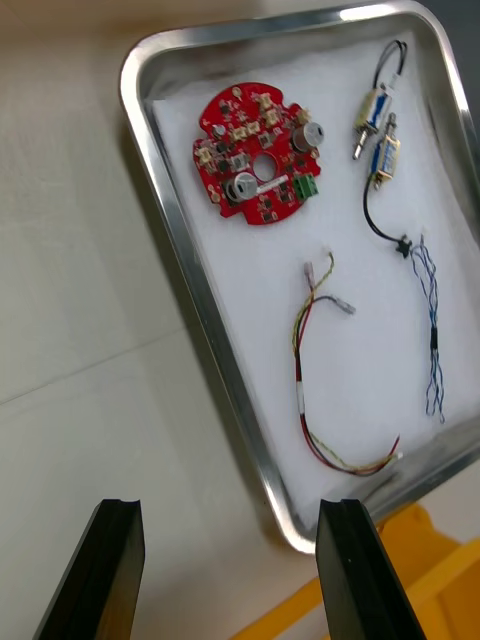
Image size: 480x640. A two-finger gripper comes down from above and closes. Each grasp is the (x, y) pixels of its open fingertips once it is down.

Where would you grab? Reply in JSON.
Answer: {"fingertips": [[336, 88], [408, 178]]}

